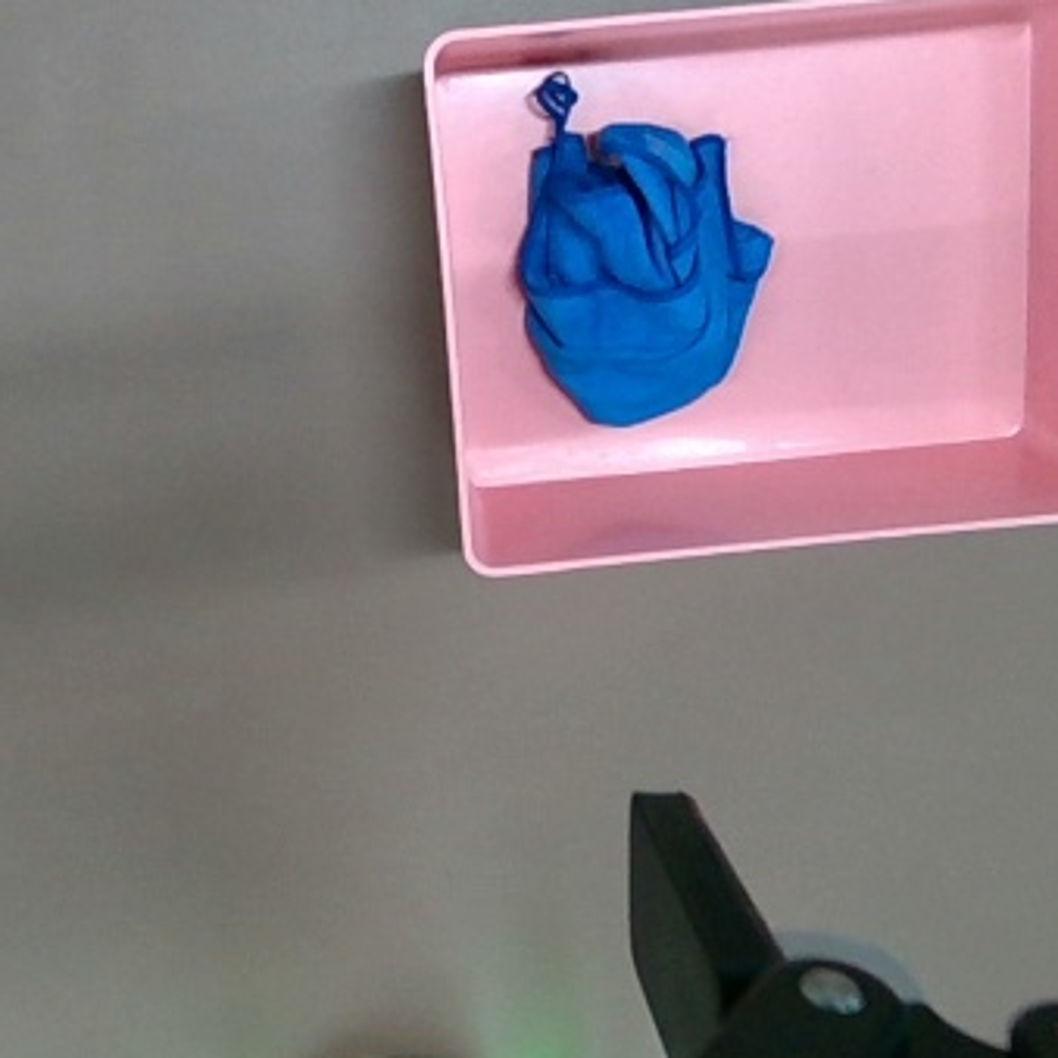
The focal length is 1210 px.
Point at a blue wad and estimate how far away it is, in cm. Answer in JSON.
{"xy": [641, 266], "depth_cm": 58.3}
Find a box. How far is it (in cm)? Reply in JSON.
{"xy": [953, 157], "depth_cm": 61.0}
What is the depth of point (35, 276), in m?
0.622
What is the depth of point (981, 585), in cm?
66.0
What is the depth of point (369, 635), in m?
0.664
